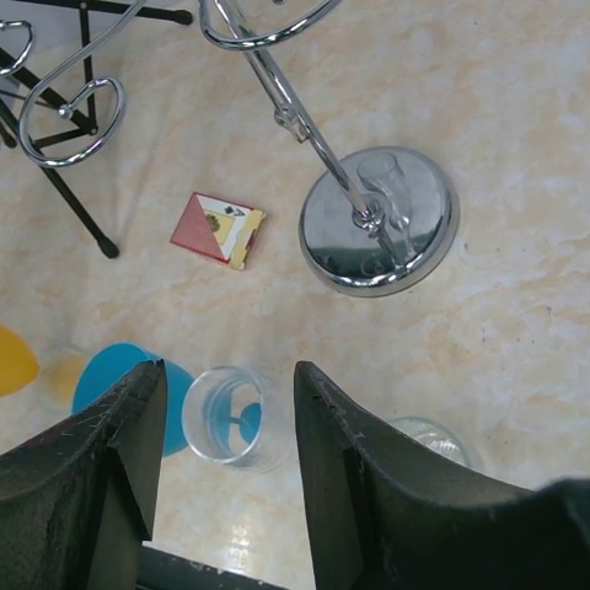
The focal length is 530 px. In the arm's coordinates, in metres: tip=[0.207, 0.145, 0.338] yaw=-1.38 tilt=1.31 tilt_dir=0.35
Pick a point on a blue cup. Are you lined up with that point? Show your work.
Blue cup: pixel (103, 365)
Where the gripper would land if lowered vertically: (440, 470)
Error right in the image ≈ -0.207 m
Error up in the image ≈ 0.071 m
Image right, in the arm's axes = (cos(yaw), sin(yaw)) = (cos(-1.38), sin(-1.38)) = (0.190, -0.982)
Image up, in the arm's axes = (-sin(yaw), cos(yaw)) = (0.982, 0.190)
Move = error right × image right + error up × image up = -0.207 × (0.190, -0.982) + 0.071 × (0.982, 0.190) = (0.030, 0.217) m
Target = tip + move = (0.207, 0.145) + (0.030, 0.217) = (0.237, 0.362) m
Distance to move = √(0.030² + 0.217²) = 0.219 m
Lined up (within 0.02 m)? 0.219 ≥ 0.02, so no
